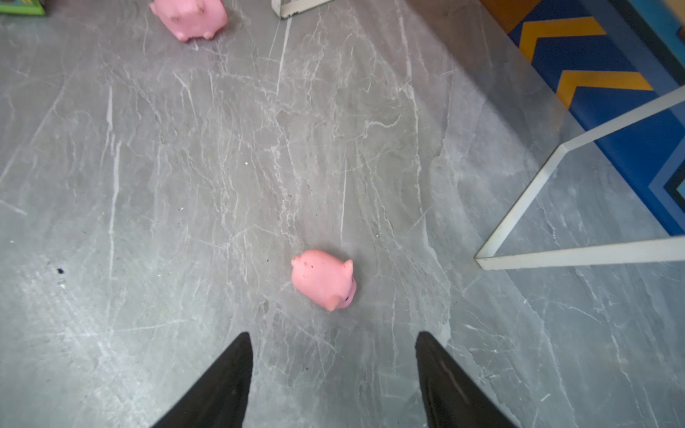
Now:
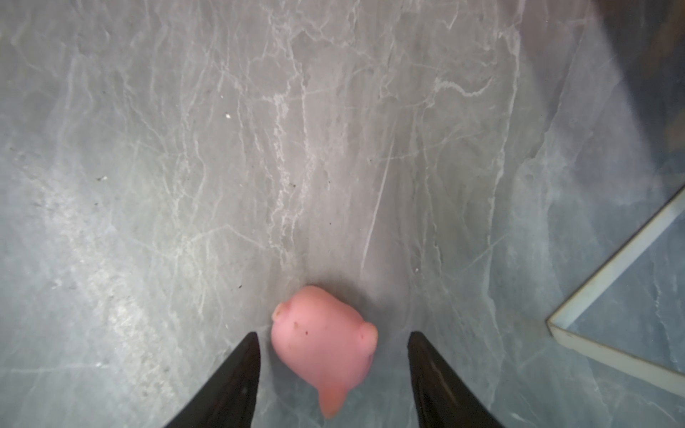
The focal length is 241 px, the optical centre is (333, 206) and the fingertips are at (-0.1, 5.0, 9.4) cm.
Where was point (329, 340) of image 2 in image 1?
[326, 270]
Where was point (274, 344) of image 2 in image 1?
[295, 280]
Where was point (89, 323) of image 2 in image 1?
[181, 294]
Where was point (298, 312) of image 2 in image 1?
[305, 257]
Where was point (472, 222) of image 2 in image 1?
[407, 201]
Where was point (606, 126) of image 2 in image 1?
[483, 129]
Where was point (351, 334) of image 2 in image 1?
[339, 267]
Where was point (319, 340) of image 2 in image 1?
[320, 271]
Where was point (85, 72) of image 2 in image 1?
[166, 153]
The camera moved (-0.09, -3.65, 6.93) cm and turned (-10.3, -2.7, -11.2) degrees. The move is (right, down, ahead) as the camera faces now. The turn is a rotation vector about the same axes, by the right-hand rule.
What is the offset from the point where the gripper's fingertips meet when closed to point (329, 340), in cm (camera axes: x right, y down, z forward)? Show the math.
In image 1: (326, 270)
Lens distortion: small
Without the rotation = (326, 270) rotated by (10.3, 2.7, 11.2) degrees = (330, 224)
Disparity in y = 224 − 340 = -116 px
Pixels from centre = 224 − 206 = 18 px
Depth = (focal length × move down − pixels from centre × move ahead) / disparity = (241 × (-3.65) − 18 × 6.93) / (-116) = (-879.65 − 124.74) / (-116) = -1004.39 / (-116) = 8.7 cm
Right of the camera ≈ -0.1 cm
Down from the camera ≈ 4.5 cm
From the fingertips = (right, down, depth) − fingertips = (-0.1, 4.5, 8.7) − (-0.1, 5.0, 9.4) = (0.0, -0.5, -0.7) cm
If I closed now, would that point be between the fingertips? yes
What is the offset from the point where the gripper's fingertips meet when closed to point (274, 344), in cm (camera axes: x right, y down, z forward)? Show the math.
In image 1: (295, 280)
Lens distortion: small
Without the rotation = (295, 280) rotated by (10.3, 2.7, 11.2) degrees = (299, 227)
Disparity in y = 227 − 344 = -117 px
Pixels from centre = 227 − 206 = 21 px
Depth = (focal length × move down − pixels from centre × move ahead) / disparity = (241 × (-3.65) − 21 × 6.93) / (-117) = (-879.65 − 145.53) / (-117) = -1025.18 / (-117) = 8.8 cm
Right of the camera ≈ -2.2 cm
Down from the camera ≈ 4.7 cm
From the fingertips = (right, down, depth) − fingertips = (-2.2, 4.7, 8.8) − (-0.1, 5.0, 9.4) = (-2.1, -0.3, -0.6) cm
If I closed now, would that point be between the fingertips? maybe
